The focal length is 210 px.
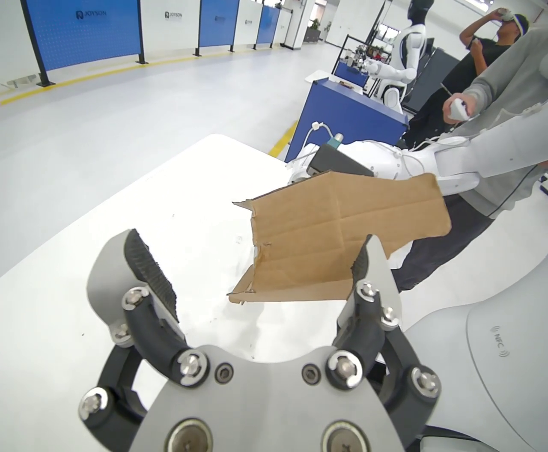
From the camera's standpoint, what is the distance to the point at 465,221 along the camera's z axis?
0.734 m

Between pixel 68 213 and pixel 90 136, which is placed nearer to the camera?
pixel 68 213

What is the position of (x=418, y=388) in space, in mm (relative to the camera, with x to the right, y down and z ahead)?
(51, 53, 63)

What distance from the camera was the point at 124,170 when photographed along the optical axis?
142.5 centimetres

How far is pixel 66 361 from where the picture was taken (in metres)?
0.269

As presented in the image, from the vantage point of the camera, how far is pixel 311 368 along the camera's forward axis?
2.41 inches

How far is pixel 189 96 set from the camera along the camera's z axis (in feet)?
8.020

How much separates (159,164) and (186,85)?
5.855 ft

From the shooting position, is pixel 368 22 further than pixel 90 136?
Yes

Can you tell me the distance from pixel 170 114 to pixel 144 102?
33.5cm

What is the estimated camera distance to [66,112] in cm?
166.4

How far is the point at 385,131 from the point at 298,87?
11.350 feet

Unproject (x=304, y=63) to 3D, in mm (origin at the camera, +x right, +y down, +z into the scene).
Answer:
(1034, -4457, 5324)

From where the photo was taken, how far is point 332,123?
1291 millimetres

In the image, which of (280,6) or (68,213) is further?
(280,6)

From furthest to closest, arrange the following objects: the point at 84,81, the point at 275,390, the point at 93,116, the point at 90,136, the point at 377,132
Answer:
1. the point at 84,81
2. the point at 93,116
3. the point at 90,136
4. the point at 377,132
5. the point at 275,390

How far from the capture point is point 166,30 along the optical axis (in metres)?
2.818

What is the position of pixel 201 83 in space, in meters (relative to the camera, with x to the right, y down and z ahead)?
(-0.906, -2.073, 2.816)

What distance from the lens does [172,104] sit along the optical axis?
2.215 metres

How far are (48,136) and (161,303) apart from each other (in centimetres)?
222.4

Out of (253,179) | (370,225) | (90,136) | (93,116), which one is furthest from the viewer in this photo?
(93,116)

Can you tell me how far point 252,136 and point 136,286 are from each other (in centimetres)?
237.2

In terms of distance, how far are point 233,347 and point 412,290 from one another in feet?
5.182
